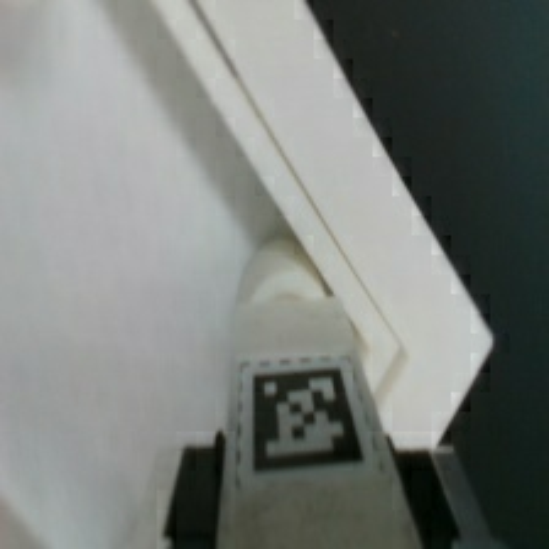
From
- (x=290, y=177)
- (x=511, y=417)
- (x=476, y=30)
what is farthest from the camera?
(x=511, y=417)

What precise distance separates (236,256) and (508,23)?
4.16 inches

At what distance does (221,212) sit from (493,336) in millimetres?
108

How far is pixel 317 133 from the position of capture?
0.359ft

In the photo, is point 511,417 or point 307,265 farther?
point 511,417

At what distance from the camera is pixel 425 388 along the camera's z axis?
122 mm

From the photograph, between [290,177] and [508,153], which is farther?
[508,153]

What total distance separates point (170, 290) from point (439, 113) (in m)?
0.103

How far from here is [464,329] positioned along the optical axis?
0.394 ft

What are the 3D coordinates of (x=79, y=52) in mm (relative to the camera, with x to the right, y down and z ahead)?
(-65, -40, 128)

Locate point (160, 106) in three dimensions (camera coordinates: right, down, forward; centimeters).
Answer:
(-4.0, -3.1, 13.2)

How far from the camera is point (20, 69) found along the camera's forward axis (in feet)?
0.420

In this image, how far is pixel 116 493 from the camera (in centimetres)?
15.2

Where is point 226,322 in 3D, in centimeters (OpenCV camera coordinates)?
(-1.9, 1.1, 14.4)

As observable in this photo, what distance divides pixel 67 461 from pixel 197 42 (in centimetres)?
10.6

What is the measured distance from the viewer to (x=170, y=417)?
14.8 cm

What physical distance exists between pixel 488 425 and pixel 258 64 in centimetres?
12.4

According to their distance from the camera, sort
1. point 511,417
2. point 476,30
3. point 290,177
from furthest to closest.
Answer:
point 511,417 > point 476,30 > point 290,177

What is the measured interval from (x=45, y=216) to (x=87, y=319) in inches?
0.96

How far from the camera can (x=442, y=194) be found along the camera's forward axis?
0.468 ft

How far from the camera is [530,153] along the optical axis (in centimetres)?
14.2

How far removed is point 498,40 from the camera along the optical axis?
5.34 inches
